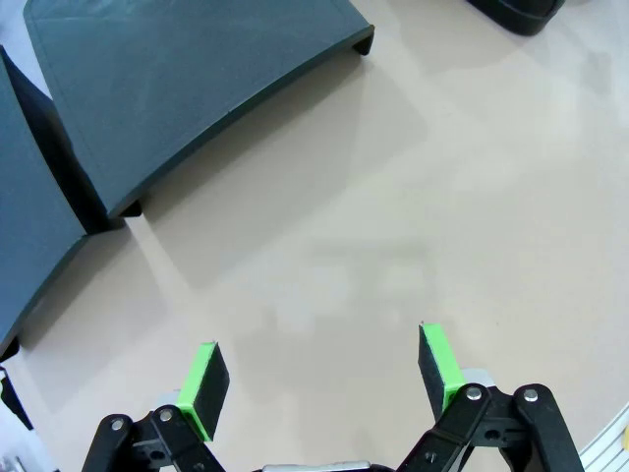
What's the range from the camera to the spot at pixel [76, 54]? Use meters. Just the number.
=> 0.199
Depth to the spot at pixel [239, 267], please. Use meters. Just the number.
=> 0.259
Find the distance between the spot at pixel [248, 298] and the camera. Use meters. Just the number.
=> 0.256
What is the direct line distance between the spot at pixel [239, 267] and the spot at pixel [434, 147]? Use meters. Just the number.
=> 0.169
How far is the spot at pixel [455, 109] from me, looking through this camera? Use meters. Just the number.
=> 0.247
